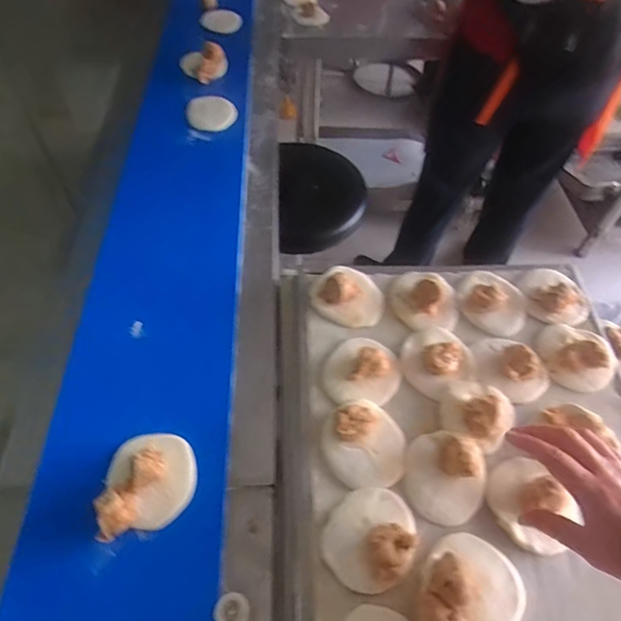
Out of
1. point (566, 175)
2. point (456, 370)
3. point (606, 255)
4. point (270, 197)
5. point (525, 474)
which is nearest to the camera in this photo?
point (525, 474)

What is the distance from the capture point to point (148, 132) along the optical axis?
0.825 metres

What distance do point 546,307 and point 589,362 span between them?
88mm

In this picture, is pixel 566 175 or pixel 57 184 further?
pixel 566 175

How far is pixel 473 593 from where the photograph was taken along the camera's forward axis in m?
0.440

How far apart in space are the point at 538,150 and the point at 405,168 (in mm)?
624

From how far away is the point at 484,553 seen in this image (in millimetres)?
462

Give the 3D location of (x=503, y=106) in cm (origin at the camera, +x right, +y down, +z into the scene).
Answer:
(44.5, -47.0, 108.9)

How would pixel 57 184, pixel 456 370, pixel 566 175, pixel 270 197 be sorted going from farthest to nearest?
1. pixel 566 175
2. pixel 57 184
3. pixel 270 197
4. pixel 456 370

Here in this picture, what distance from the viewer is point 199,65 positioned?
3.006 ft

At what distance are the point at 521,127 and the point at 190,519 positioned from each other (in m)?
1.163

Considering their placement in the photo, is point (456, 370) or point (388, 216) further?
point (388, 216)

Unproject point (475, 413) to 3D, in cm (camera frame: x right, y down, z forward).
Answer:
(18.1, 11.4, 52.1)

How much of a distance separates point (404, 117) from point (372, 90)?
8.10 inches

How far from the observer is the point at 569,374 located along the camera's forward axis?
1.874ft

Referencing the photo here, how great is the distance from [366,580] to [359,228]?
1359mm

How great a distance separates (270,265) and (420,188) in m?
0.844

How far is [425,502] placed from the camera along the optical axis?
0.485 metres

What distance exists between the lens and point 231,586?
18.08 inches

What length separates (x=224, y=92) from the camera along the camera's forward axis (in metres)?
0.928

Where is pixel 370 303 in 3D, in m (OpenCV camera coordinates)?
(0.080, -0.009, 0.623)

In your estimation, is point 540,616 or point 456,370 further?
point 456,370

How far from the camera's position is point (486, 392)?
55.3 cm
